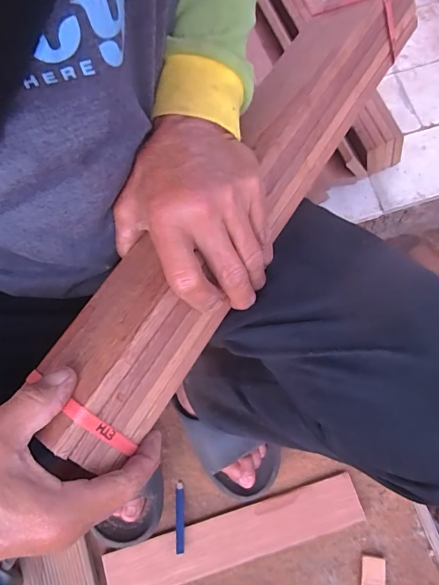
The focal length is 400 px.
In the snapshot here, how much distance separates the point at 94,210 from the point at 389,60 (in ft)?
1.008

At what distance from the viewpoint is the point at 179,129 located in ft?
0.867

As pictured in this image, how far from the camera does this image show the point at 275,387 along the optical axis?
0.321 metres

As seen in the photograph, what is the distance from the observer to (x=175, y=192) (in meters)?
0.238

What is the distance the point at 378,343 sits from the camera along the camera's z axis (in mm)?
215

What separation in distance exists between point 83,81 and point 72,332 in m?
0.145

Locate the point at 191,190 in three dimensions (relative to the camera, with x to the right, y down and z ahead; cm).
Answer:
(-1.6, -5.7, 23.7)

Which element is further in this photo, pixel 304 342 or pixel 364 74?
pixel 364 74

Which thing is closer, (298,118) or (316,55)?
(298,118)

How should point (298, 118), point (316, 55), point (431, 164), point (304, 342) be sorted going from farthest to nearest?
1. point (431, 164)
2. point (316, 55)
3. point (298, 118)
4. point (304, 342)

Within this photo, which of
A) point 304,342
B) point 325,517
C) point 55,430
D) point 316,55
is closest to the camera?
point 55,430

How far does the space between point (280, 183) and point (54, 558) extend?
1.808 feet

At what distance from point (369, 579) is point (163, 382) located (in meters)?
0.462

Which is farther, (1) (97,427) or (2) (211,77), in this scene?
(2) (211,77)

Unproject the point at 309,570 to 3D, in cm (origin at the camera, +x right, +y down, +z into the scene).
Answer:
(12.3, 37.6, 51.2)

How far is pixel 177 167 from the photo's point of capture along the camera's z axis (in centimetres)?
24.6

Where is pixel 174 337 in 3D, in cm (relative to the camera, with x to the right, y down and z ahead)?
(-2.9, 2.9, 25.6)

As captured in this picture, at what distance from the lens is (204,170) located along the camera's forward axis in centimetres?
24.6

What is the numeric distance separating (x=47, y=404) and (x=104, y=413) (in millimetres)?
30

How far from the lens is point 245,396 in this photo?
0.375 metres

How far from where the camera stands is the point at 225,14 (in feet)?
0.925

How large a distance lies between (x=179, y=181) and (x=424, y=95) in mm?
533

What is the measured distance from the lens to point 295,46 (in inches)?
14.62
